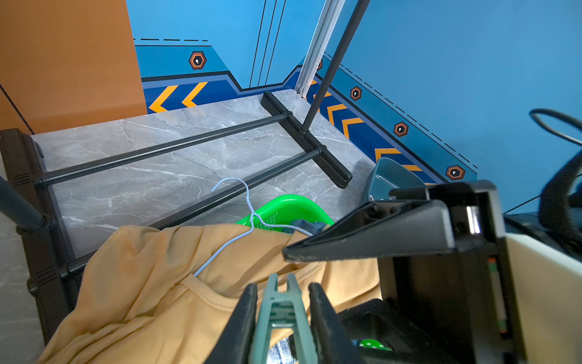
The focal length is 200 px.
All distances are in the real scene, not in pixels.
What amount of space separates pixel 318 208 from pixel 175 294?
0.243m

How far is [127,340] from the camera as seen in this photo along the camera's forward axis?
17.6cm

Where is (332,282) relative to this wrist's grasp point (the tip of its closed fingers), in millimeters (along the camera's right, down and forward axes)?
(61, 75, 167)

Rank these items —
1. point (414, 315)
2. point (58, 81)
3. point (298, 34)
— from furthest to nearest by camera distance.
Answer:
point (298, 34) > point (58, 81) > point (414, 315)

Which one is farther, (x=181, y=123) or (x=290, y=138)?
(x=290, y=138)

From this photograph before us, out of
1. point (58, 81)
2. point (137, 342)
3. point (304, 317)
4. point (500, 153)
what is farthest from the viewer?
point (500, 153)

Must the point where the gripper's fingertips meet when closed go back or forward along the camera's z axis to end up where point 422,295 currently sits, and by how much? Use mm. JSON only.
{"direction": "forward", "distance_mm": 19}

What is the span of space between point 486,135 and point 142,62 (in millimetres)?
862

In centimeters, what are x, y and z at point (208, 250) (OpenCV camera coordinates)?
(-9.5, 8.3, 25.3)

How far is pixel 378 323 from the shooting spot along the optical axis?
0.418 ft

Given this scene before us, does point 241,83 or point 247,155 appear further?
point 241,83

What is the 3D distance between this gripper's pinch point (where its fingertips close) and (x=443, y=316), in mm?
80

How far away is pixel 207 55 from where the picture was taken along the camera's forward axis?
0.531 meters

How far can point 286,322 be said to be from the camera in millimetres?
78

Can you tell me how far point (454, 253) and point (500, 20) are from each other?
65.9cm

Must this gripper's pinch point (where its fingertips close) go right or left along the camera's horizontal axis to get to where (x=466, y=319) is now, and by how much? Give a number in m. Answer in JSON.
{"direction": "right", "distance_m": 0.080}

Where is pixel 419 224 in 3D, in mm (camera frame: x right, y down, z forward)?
(62, 20, 94)

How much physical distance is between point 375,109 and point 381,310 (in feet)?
2.330

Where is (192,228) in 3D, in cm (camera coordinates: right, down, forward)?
(-11.6, 5.8, 25.6)

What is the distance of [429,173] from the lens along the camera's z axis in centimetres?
66.5

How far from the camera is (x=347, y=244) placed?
3.96 inches

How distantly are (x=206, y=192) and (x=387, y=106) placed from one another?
0.627 metres

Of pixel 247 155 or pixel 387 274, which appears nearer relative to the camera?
pixel 387 274

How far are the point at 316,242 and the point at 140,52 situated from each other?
1.753 ft

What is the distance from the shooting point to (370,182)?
1.751 feet

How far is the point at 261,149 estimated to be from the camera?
560 mm

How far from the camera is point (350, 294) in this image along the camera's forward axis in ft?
0.881
